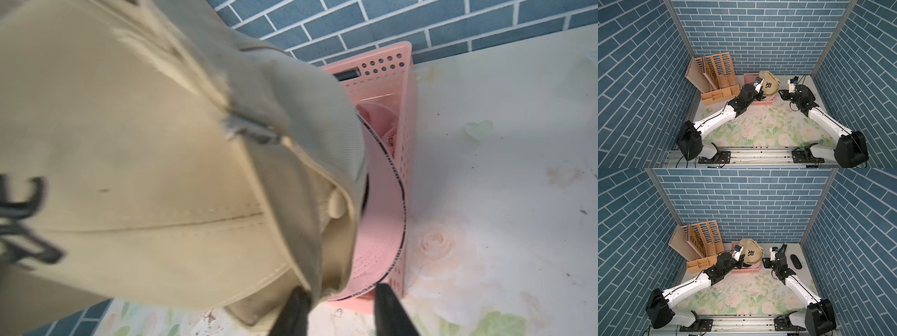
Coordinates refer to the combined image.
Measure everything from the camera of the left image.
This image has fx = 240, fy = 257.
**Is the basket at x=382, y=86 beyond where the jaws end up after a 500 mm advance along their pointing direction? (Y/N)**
N

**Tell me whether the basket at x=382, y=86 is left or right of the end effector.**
right

